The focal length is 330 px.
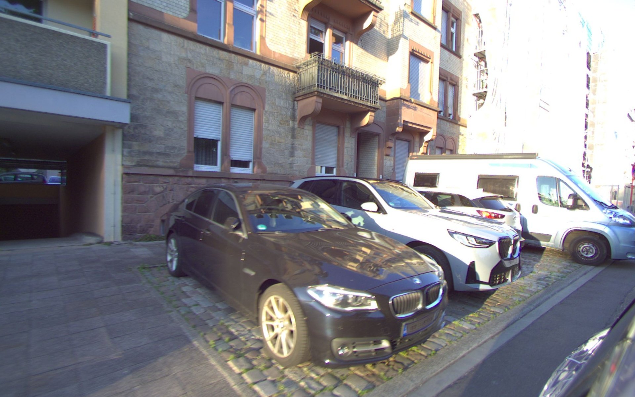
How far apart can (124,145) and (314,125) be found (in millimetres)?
5716

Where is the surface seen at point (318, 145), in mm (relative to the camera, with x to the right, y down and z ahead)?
(200, -1637, 11341)

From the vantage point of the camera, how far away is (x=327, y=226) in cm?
387

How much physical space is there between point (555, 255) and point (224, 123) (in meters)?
9.02

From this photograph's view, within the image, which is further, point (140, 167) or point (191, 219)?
point (140, 167)

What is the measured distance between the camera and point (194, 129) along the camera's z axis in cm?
852

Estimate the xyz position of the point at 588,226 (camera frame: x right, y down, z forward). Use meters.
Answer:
(6.17, 0.68, 7.37)

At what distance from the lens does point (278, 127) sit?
9963 millimetres

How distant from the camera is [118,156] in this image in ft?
23.9

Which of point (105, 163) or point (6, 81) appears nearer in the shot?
point (6, 81)

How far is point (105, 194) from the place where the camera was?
7.08 meters

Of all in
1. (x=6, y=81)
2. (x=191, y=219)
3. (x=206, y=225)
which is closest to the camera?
(x=206, y=225)

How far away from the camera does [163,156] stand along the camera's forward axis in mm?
7882

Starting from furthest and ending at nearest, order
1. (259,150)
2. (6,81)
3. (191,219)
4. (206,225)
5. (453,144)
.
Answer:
(453,144) → (259,150) → (6,81) → (191,219) → (206,225)

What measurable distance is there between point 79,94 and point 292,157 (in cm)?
566

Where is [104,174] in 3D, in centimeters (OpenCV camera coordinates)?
(-452, -42, 712)

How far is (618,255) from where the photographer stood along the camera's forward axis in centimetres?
703

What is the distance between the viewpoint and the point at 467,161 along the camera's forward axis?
9.51 meters

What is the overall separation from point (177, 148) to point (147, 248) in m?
2.54

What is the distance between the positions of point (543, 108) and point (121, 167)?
79.7 feet

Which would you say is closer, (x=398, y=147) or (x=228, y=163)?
(x=228, y=163)

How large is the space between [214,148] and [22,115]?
421 centimetres

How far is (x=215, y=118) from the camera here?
29.1 feet
